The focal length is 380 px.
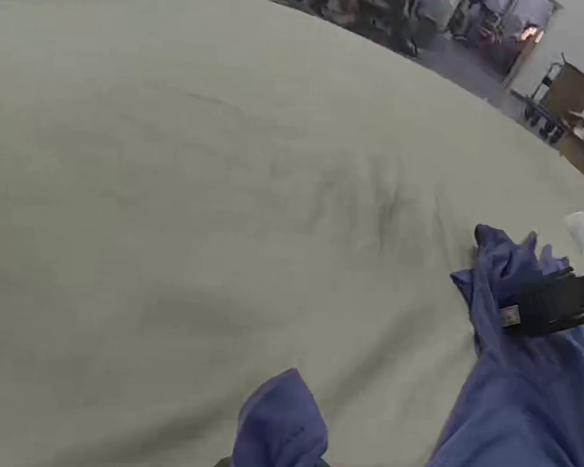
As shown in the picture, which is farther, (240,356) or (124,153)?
(124,153)

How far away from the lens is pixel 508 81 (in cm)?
634.7

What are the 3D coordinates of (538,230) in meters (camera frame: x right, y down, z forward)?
(0.412, -0.019, 0.558)

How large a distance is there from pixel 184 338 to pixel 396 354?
15.2 centimetres

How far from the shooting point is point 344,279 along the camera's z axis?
0.299 metres

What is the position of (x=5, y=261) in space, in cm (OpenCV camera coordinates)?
(-19.0, 1.2, 20.5)

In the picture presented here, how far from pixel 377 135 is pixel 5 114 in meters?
0.479

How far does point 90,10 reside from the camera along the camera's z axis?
632 millimetres

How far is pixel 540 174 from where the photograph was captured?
0.841 m

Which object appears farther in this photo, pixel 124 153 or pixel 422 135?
pixel 422 135

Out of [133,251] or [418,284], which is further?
[418,284]

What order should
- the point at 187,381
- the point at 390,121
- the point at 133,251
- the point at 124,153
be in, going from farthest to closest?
the point at 390,121 → the point at 124,153 → the point at 133,251 → the point at 187,381

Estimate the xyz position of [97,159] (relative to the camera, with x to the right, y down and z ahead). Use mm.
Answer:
(-170, -71, 306)

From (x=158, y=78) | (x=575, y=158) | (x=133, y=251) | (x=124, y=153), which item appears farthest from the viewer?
(x=575, y=158)

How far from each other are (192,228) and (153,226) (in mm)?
30

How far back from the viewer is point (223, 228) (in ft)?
0.965

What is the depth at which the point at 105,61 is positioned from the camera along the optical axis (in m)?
0.458

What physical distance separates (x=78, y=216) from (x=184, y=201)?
0.086 meters

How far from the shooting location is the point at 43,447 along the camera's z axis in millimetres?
140

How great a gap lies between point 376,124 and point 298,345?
0.438 metres

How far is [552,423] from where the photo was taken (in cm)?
25.1

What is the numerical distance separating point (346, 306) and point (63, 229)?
0.217m

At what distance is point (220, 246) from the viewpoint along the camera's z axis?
27.9 cm
